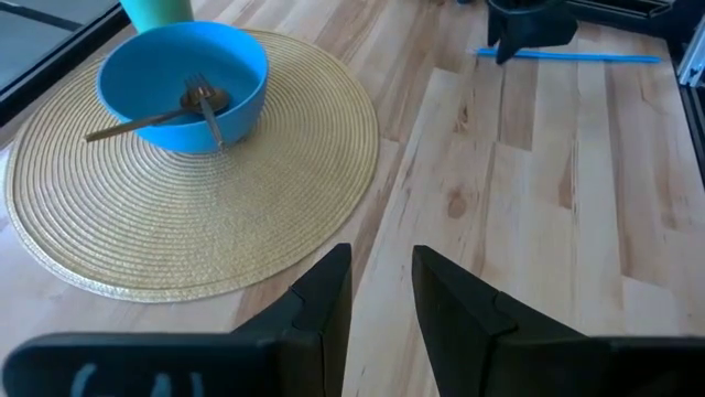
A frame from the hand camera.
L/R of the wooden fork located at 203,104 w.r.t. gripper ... left
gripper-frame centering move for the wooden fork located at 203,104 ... 144 millimetres left, 29 millimetres up
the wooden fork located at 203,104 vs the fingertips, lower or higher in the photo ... higher
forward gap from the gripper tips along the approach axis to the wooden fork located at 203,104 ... 224 millimetres
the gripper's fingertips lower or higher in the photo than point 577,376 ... higher
